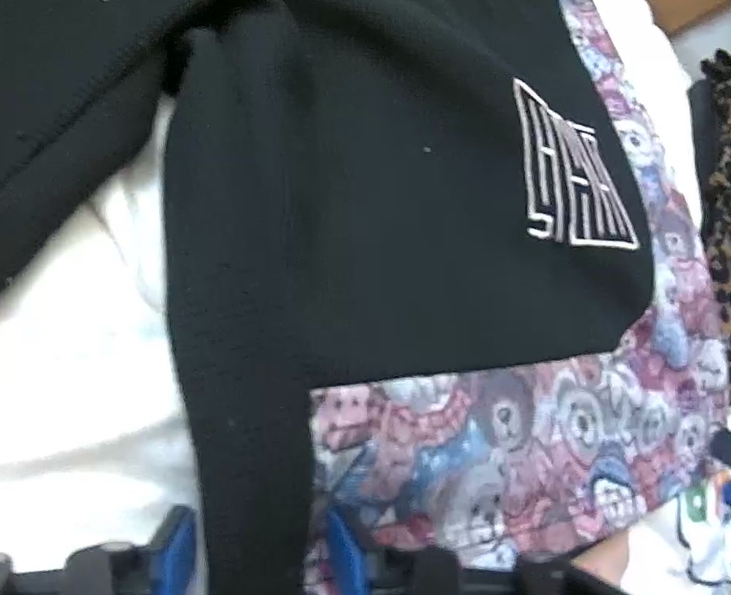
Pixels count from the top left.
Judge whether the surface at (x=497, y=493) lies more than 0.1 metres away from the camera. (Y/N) Y
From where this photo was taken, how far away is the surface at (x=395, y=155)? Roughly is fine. 0.20 metres
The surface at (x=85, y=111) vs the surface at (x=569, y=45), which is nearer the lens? The surface at (x=85, y=111)
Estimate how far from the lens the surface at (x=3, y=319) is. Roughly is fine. 0.13 metres
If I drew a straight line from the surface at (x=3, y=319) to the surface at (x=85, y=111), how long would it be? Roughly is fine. 0.06 metres
